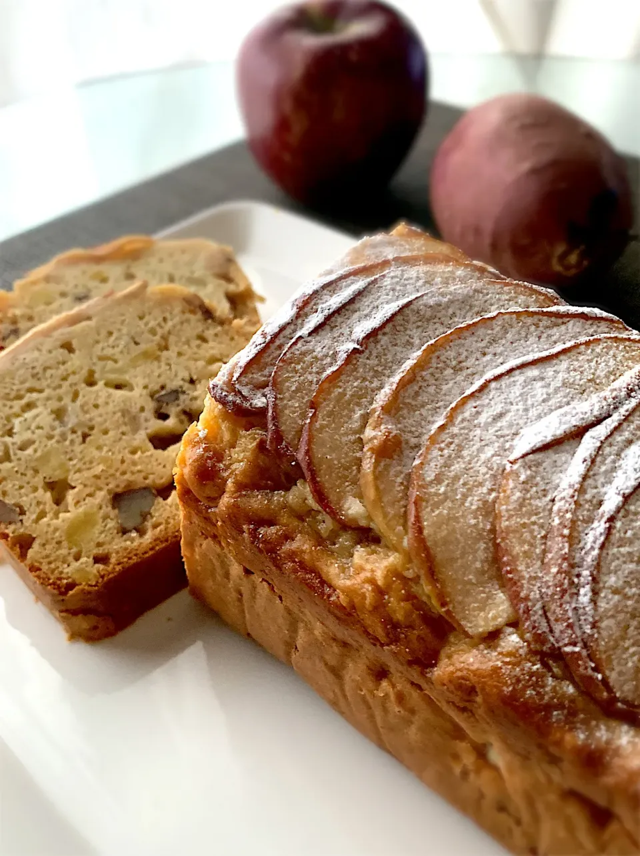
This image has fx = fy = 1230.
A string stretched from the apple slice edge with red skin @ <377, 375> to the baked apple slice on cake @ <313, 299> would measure 2.8 centimetres.
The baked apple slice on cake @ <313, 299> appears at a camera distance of 27.9 centimetres.
